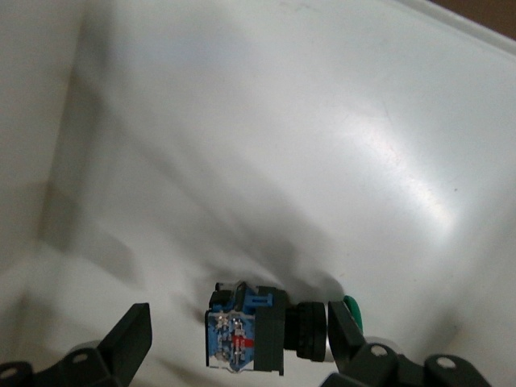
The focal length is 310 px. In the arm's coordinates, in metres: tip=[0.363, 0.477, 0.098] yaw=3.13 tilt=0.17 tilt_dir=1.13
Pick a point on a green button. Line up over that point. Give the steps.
Green button: at (278, 329)
Where the gripper would land: (239, 308)
Gap right in the picture ≈ 0.021 m
Gap up in the picture ≈ -0.003 m
Picture right, in the arm's axes = (cos(yaw), sin(yaw)) = (cos(3.13), sin(3.13)) = (-1.000, 0.012)
Picture up, in the arm's axes = (-sin(yaw), cos(yaw)) = (-0.012, -1.000)
Move = gap right · picture right + gap up · picture up = 0.021 · (-1.000, 0.012) + (-0.003) · (-0.012, -1.000) = (-0.021, 0.003) m
Target = tip + move = (0.363, 0.477) + (-0.021, 0.003) = (0.342, 0.480) m
Distance to move = √((-0.021)² + 0.003²) = 0.021 m
Lined up before the move (within 0.02 m)? 0.021 ≥ 0.02, so no
